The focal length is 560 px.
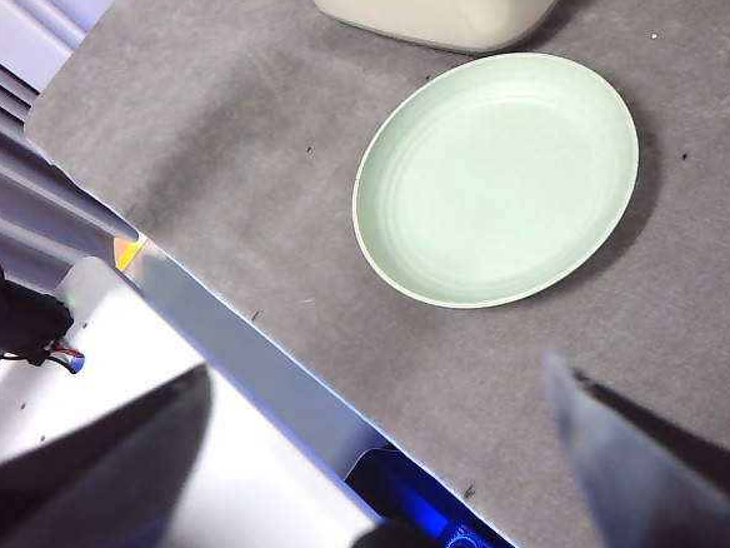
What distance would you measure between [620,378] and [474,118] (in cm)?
22.2

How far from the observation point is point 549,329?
13.76 inches

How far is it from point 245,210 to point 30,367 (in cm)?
26.9

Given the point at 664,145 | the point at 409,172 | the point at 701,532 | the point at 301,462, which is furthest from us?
the point at 409,172

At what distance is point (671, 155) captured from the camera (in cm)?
35.2

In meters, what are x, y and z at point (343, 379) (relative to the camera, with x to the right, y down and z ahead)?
(-0.016, 0.075, 0.403)

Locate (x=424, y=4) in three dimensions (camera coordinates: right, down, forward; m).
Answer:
(0.044, -0.200, 0.415)

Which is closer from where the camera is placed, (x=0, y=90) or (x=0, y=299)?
(x=0, y=299)

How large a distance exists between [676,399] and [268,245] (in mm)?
325

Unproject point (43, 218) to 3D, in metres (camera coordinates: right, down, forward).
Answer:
(-0.841, -0.146, 1.512)

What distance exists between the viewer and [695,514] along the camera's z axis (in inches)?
3.24

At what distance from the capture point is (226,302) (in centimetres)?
48.3

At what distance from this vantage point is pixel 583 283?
1.147ft

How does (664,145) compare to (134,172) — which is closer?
(664,145)

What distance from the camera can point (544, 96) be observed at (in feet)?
1.321

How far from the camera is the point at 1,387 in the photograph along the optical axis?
0.575m

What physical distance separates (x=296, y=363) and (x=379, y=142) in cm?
18.3

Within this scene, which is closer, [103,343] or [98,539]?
[98,539]

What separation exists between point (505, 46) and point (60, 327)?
476mm

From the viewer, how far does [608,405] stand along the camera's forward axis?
0.107 m

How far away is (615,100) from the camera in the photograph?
13.92 inches

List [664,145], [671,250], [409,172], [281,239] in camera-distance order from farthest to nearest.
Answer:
[281,239], [409,172], [664,145], [671,250]

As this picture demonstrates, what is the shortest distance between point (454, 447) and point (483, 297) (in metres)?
0.096
